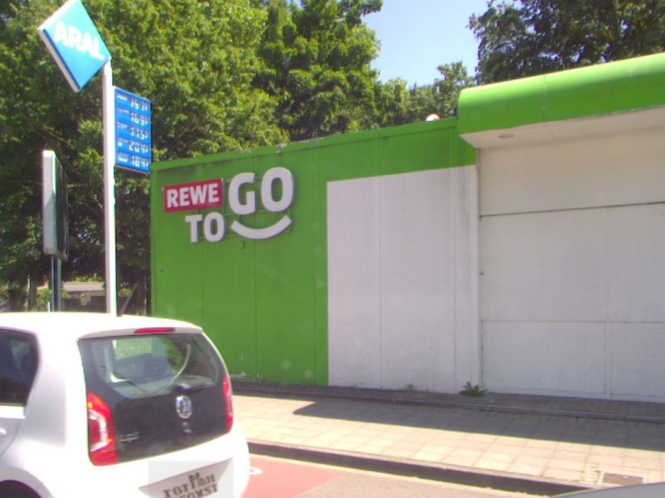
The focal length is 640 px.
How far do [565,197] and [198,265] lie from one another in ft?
19.4

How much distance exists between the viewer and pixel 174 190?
444 inches

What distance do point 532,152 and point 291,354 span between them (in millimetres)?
4528

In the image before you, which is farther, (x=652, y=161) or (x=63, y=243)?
(x=63, y=243)

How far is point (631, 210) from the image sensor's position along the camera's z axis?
28.0 ft

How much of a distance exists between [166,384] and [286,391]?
613 cm

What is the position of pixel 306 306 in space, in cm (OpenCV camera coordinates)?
(-43, 89, 1013)

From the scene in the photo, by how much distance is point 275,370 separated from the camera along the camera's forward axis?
1030 cm

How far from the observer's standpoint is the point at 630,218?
8.53m

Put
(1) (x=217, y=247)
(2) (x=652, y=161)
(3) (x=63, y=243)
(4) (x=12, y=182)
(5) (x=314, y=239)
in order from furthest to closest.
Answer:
1. (4) (x=12, y=182)
2. (3) (x=63, y=243)
3. (1) (x=217, y=247)
4. (5) (x=314, y=239)
5. (2) (x=652, y=161)

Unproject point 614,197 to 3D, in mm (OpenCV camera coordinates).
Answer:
(3526, -600, 8572)

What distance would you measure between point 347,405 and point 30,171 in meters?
19.4

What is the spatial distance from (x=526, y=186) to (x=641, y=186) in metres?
1.33

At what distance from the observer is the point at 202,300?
1102cm

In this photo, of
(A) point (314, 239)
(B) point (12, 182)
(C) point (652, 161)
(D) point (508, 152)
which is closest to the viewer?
(C) point (652, 161)

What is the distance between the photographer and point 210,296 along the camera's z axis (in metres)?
11.0

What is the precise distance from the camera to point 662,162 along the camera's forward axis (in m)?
8.39

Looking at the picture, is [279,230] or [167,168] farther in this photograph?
[167,168]

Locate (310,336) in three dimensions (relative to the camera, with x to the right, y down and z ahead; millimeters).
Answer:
(-366, 1325, 10065)

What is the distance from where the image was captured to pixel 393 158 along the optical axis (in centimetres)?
967

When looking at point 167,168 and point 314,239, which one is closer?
point 314,239

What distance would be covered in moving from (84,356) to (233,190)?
7684 millimetres

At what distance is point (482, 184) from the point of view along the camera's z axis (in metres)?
9.24
